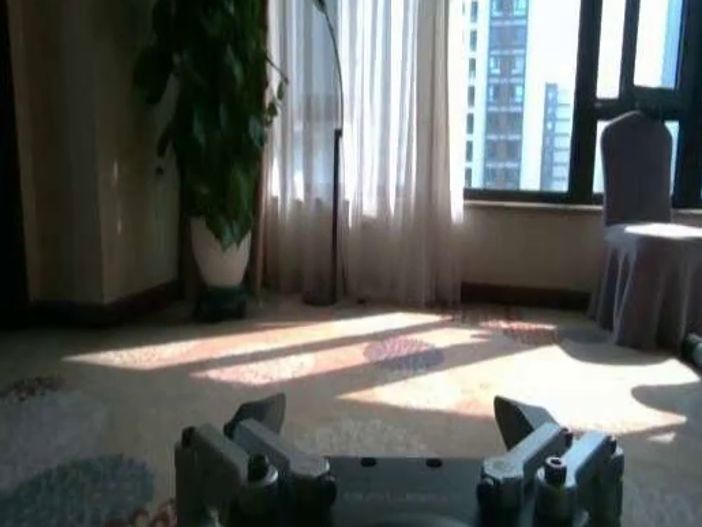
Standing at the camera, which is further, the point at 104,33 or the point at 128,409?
the point at 104,33

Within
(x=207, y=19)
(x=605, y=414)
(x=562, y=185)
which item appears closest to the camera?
(x=605, y=414)

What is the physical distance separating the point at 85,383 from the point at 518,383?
5.519ft

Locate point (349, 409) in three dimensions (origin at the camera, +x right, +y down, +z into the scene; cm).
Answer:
(-0.4, 38.1, 155.1)

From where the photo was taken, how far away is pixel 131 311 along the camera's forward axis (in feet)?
8.105

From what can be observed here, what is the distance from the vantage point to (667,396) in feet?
5.291

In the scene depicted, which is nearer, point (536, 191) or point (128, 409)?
point (128, 409)

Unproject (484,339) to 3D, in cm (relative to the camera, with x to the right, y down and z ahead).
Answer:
(66.5, 28.5, 218.6)

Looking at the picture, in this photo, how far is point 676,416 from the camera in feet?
4.866

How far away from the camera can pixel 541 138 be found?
2658 mm

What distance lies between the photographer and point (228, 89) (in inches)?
86.45

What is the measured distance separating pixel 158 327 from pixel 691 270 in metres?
2.599

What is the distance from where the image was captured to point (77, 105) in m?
2.202

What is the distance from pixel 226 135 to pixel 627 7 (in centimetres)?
230.8

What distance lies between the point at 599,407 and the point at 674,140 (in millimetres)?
1646

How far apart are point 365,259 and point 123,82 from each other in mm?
1531

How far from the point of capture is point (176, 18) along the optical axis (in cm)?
215.7

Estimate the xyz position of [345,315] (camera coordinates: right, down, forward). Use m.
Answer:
(-0.030, 0.220, 2.532)

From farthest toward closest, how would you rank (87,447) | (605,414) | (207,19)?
(207,19) → (605,414) → (87,447)

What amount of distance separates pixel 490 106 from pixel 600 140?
0.643 metres

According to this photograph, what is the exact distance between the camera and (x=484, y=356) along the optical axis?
78.23 inches

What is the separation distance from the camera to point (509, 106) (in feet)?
8.778

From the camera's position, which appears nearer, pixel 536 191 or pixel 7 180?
pixel 7 180
